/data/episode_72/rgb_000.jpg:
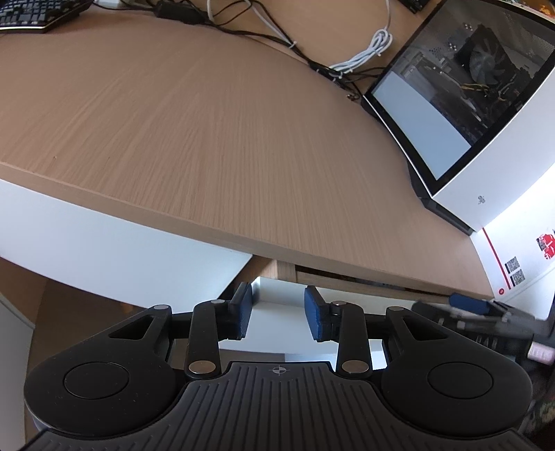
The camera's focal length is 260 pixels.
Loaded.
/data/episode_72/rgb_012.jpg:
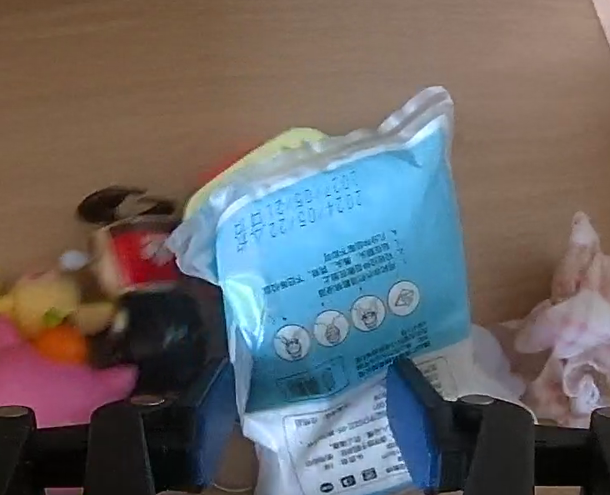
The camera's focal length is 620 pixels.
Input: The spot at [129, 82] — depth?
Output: ~23.1cm
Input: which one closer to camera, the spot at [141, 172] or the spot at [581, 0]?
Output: the spot at [141, 172]
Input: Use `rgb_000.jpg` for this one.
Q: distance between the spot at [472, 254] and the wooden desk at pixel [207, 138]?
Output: ~43.6cm
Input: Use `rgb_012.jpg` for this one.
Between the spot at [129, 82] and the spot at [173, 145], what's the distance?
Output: ~3.2cm
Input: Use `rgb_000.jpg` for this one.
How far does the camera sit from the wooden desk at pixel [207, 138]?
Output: ~18.1cm
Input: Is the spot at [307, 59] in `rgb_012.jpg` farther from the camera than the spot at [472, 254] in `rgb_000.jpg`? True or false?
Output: false
